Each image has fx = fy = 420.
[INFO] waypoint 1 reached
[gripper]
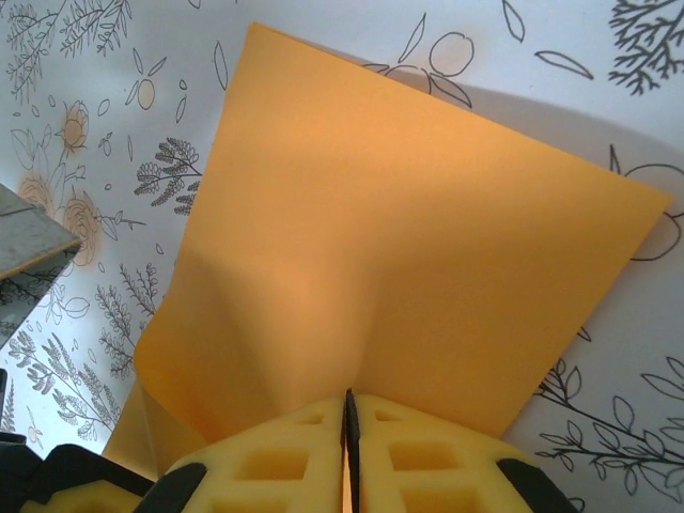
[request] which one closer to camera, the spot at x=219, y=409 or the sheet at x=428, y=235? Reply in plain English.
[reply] The nearer one is the sheet at x=428, y=235.
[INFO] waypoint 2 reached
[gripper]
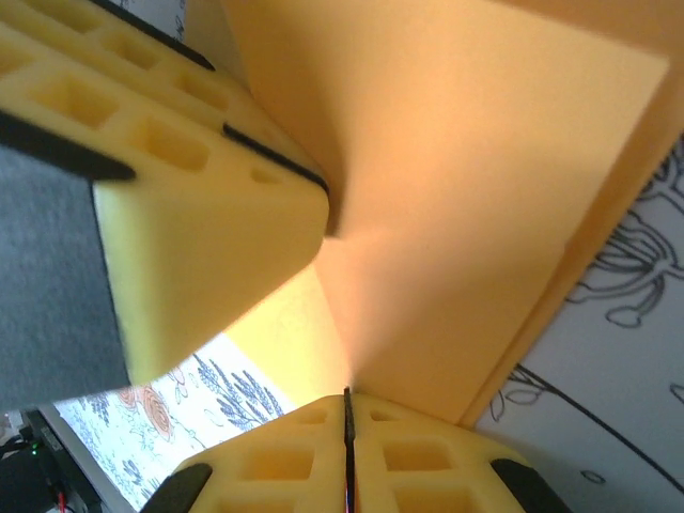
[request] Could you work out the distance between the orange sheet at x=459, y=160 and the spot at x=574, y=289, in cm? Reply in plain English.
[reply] Best guess: 2.4cm.
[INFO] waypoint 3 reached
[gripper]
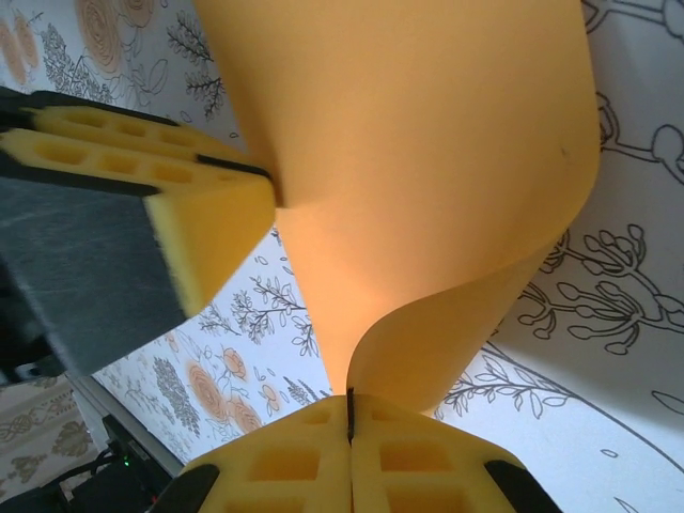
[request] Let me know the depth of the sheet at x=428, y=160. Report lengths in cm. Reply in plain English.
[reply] 9.0cm or so.
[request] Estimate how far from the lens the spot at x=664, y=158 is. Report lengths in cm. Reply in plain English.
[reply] Around 6.6cm.
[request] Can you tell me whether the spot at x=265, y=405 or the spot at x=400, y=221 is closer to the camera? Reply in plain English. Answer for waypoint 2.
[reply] I'd say the spot at x=400, y=221.
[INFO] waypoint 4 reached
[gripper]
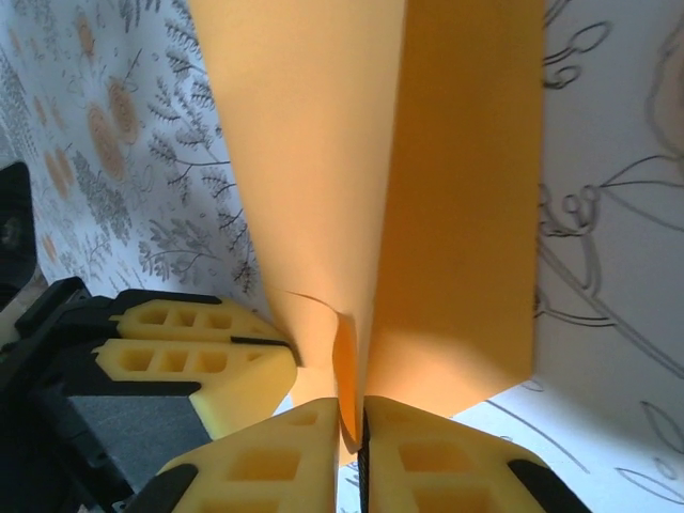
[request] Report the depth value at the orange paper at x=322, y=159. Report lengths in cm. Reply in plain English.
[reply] Roughly 10.7cm from the viewpoint.
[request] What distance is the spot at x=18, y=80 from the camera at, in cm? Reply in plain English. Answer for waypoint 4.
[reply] The camera is 30.0cm from the spot at x=18, y=80.
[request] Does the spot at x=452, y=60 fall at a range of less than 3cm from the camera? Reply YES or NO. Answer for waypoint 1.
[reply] NO
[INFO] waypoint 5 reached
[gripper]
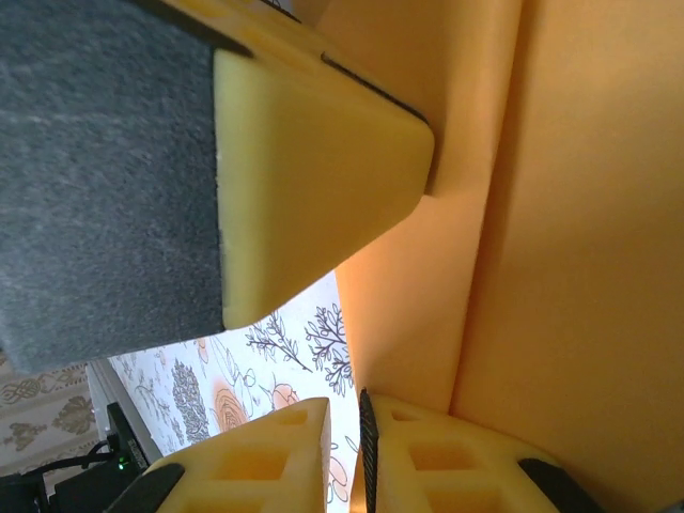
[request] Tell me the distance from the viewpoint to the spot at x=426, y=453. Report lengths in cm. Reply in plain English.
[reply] Roughly 7.0cm from the viewpoint.
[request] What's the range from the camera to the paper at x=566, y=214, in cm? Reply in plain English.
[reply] 5.7cm.
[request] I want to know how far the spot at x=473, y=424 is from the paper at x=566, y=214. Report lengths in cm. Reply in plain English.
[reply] Roughly 4.0cm in a straight line.
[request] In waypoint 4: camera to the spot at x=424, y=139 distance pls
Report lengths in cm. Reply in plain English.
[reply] 8.2cm, roughly.
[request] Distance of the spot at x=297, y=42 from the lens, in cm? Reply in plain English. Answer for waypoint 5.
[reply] Looks like 6.0cm.
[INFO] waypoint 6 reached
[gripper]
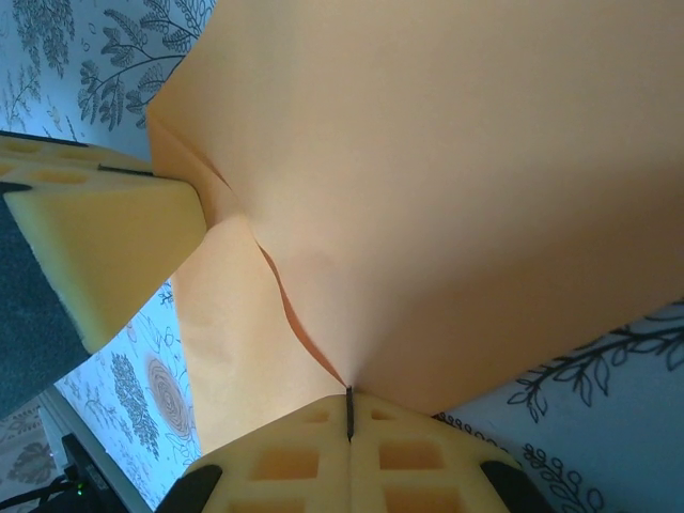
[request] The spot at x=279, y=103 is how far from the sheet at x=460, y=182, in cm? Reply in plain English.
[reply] That's roughly 4.2cm.
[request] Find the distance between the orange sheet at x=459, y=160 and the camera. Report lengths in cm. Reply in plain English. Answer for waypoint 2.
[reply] Its depth is about 6.2cm.
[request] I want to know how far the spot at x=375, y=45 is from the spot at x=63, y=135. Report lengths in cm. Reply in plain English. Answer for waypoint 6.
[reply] Straight line: 18.6cm.
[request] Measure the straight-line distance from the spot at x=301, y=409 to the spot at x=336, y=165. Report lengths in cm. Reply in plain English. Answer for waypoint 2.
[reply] My estimate is 4.8cm.
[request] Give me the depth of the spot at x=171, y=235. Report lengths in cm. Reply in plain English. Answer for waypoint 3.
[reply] Around 9.4cm.
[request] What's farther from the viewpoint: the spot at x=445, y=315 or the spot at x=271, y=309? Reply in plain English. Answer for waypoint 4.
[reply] That would be the spot at x=271, y=309.
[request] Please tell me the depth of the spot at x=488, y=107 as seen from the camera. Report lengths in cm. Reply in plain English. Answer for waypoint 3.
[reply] Close to 7.8cm.
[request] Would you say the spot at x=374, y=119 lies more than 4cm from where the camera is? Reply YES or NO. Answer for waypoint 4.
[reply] YES
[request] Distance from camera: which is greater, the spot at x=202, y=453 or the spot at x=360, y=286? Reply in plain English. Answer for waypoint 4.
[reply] It would be the spot at x=360, y=286.
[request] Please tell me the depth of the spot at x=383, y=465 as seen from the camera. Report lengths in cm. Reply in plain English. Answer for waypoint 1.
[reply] Around 6.2cm.
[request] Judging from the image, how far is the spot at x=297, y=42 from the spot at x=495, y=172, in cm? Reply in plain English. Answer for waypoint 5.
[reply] I'd say 3.5cm.
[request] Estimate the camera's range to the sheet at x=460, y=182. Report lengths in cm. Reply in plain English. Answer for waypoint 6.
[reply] 6.3cm.
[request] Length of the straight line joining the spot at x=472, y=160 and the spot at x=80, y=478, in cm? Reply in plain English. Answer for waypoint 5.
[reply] It comes to 43.5cm.
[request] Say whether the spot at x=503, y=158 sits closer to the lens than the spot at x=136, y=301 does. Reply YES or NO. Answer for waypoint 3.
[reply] YES
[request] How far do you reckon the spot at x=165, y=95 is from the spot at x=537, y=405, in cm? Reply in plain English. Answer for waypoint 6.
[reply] The distance is about 11.4cm.
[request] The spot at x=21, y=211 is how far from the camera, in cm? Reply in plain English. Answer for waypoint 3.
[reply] I'd say 8.2cm.
